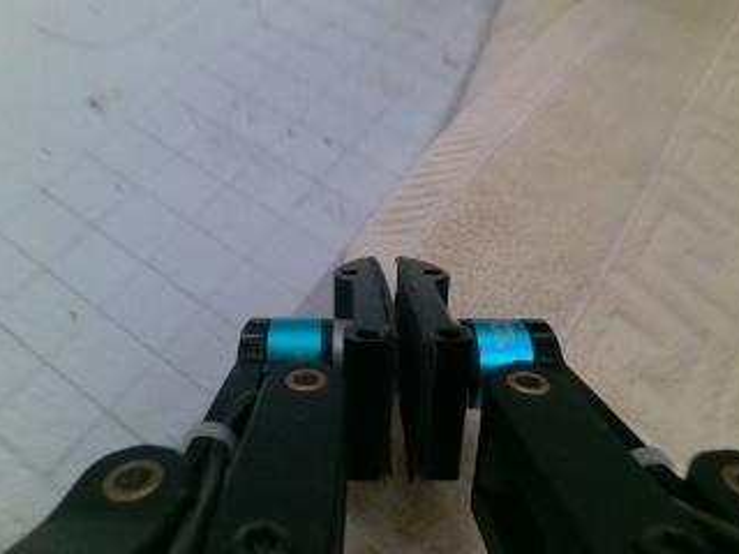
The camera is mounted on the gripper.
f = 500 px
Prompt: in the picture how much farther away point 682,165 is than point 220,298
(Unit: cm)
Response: 6 cm

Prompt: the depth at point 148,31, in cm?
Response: 21 cm

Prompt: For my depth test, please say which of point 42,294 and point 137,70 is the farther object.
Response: point 137,70

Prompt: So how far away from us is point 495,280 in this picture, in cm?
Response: 17 cm

